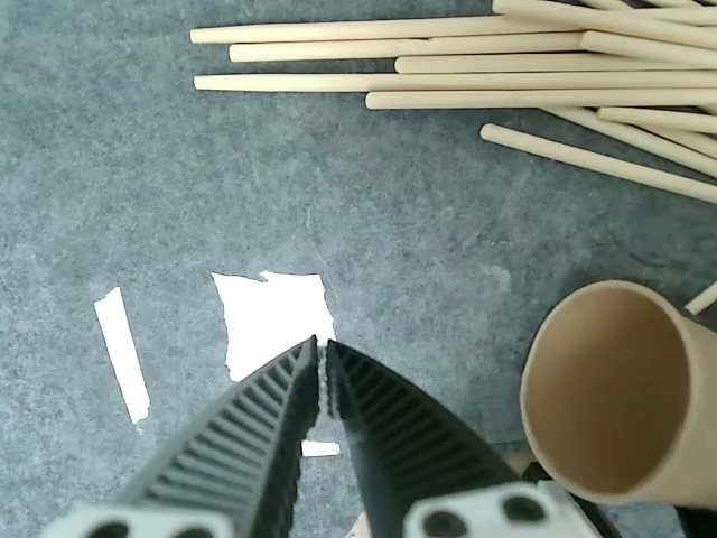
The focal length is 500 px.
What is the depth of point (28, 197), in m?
0.196
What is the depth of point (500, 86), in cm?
17.3
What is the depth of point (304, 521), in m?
0.240
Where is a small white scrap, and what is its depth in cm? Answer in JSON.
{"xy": [110, 311], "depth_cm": 21.0}
